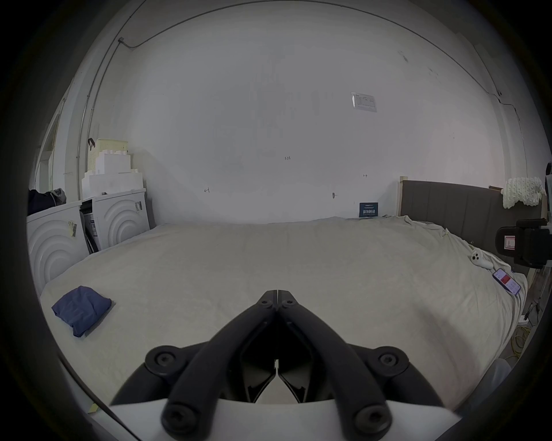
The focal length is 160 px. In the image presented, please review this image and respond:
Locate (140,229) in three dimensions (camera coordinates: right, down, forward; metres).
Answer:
(-1.130, 0.071, 1.048)

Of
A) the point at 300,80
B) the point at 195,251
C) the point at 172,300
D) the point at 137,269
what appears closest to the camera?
the point at 172,300

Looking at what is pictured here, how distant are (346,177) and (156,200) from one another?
1.650 metres

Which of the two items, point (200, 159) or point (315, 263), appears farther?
point (200, 159)

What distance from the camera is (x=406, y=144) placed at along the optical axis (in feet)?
3.376

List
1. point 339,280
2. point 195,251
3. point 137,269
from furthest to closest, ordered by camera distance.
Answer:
point 195,251 > point 137,269 > point 339,280

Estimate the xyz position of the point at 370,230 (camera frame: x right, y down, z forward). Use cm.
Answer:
(52.0, 5.2, 81.1)

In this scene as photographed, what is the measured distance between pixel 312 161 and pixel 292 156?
15.6cm

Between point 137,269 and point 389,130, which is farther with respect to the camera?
point 389,130

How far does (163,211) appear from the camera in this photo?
1.259m

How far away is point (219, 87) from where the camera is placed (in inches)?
38.66

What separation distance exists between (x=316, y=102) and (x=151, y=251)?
1.444 metres

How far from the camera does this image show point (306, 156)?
111.7 centimetres

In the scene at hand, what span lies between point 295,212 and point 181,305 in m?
0.999

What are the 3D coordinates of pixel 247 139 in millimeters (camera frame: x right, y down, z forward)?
(-219, -602, 1101)

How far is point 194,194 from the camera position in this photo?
3.978ft

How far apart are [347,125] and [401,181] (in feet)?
2.049

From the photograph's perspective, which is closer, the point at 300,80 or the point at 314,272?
the point at 314,272

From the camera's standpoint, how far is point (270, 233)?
35.13 inches

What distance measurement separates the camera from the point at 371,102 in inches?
38.09

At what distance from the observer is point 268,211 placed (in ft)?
3.993

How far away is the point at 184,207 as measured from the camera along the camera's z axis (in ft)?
4.070

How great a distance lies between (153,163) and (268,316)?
1.658 metres
